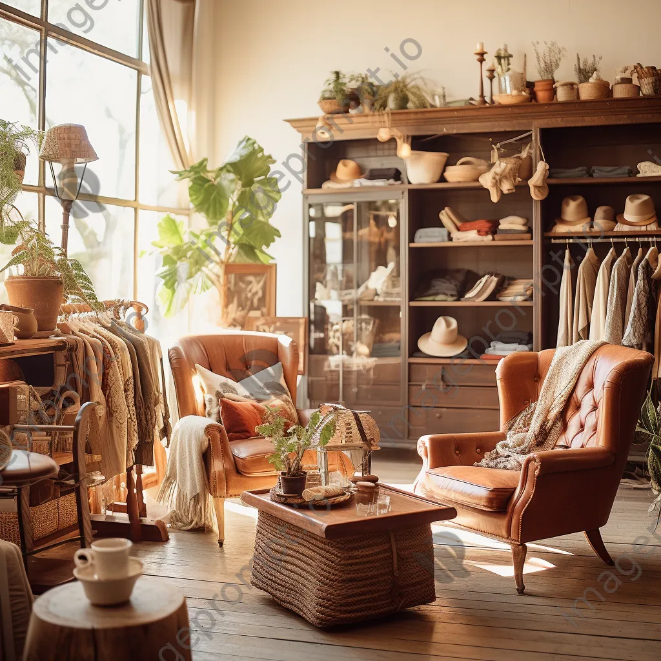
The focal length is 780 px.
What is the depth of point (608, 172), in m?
4.941
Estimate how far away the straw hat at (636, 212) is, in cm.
486.3
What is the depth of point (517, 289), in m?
5.195
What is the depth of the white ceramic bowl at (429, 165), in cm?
525.8
